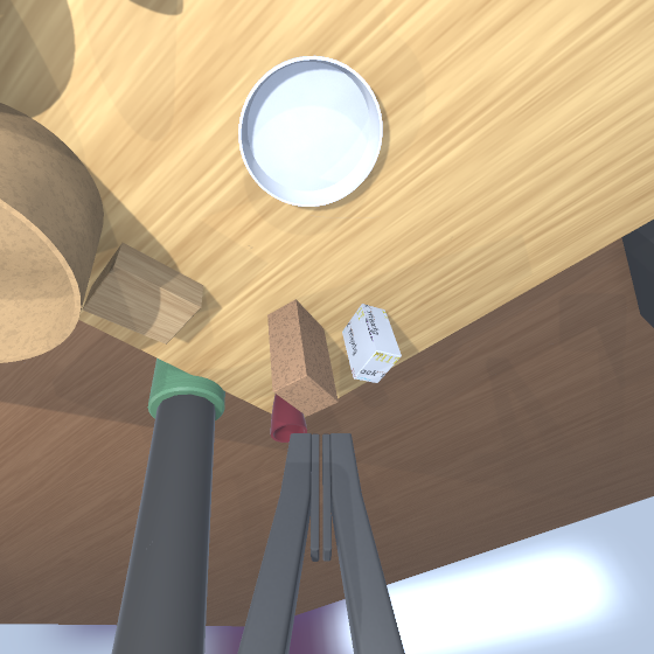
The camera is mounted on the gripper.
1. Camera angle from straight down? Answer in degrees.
~47 degrees.
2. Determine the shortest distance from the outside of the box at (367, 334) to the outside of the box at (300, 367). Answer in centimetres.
~2.3 centimeters.
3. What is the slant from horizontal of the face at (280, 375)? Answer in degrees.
~90 degrees.
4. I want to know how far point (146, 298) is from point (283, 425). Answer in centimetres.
~21.9 centimeters.
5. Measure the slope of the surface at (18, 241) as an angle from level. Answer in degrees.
~0 degrees.
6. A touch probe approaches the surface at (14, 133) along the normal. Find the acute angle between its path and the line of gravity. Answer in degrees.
~85 degrees.
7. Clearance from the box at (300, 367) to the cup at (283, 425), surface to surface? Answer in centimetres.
~7.9 centimeters.
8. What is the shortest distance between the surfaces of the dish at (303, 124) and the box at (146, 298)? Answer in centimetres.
~11.9 centimeters.
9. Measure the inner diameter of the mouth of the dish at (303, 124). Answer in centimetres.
~9.9 centimeters.
